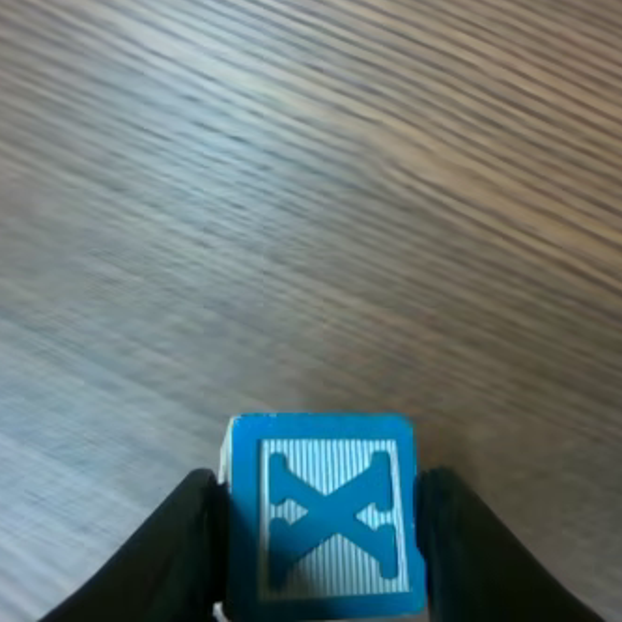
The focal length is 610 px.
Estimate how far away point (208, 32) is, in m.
0.142
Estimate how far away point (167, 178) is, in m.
0.143
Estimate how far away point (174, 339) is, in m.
0.143
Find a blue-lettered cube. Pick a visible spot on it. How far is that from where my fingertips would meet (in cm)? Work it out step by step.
Where the fingertips would meet: pixel (317, 502), depth ≈ 9.5 cm
Blue-lettered cube: pixel (325, 563), depth ≈ 8.7 cm
Ahead = object depth − fingertip depth = 8.7 − 9.5 = -0.8 cm
Right of the fingertips ≈ 0.1 cm
Down from the fingertips ≈ 0.6 cm
Distance = √(ahead² + right² + down²) = √((-0.8)² + 0.1² + 0.6²) = 1.0 cm
